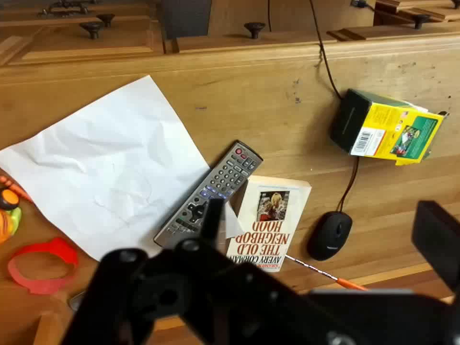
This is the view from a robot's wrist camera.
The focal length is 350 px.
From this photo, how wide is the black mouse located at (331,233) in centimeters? 5.8 cm.
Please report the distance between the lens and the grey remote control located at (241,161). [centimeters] 48.4 cm.
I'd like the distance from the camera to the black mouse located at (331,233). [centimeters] 59.7 cm.
